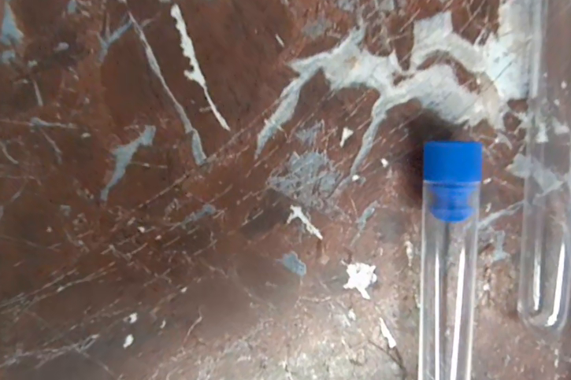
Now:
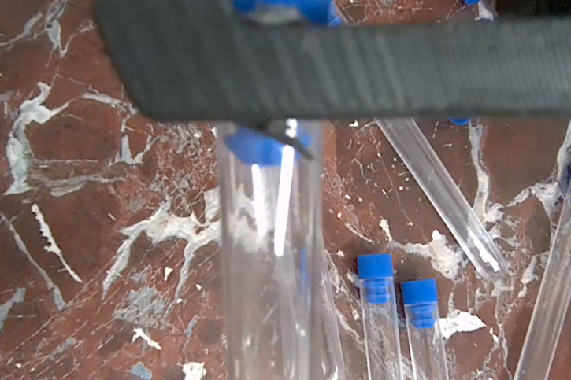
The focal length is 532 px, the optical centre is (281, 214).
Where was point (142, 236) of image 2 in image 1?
[319, 76]
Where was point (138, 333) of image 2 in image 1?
[295, 212]
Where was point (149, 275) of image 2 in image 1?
[320, 135]
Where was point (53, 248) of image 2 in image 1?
[196, 75]
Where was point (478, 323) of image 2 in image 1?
out of view
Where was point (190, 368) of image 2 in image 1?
[356, 270]
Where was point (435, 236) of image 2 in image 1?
out of view
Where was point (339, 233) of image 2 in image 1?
out of view
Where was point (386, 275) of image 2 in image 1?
out of view
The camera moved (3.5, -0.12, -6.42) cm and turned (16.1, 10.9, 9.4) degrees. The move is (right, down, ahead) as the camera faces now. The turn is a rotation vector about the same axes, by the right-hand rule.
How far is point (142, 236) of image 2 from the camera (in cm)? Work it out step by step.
Match in image 1: (319, 76)
Lens distortion: small, but non-square pixels can throw off triangulation
Depth by eye: about 21.1 cm
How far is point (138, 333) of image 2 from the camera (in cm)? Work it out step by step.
Match in image 1: (295, 212)
Lens distortion: small, but non-square pixels can throw off triangulation
Depth by eye: about 20.5 cm
